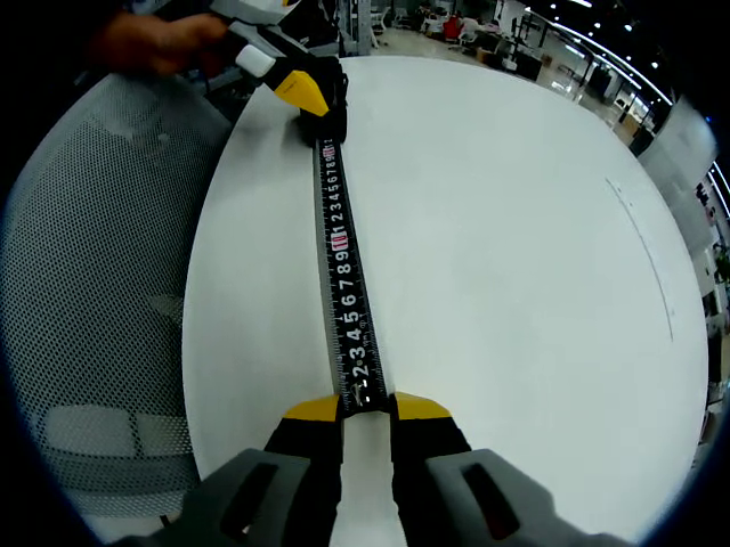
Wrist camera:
the blade @ (339, 261) camera distance: 14 centimetres.
point (414, 198) camera distance: 18 centimetres.
point (483, 188) camera distance: 19 centimetres.
point (397, 169) camera distance: 20 centimetres.
point (453, 272) camera distance: 16 centimetres.
point (207, 422) camera distance: 11 centimetres.
real distance point (397, 169) to the blade @ (339, 261): 11 centimetres.
estimated depth of point (533, 260): 16 centimetres.
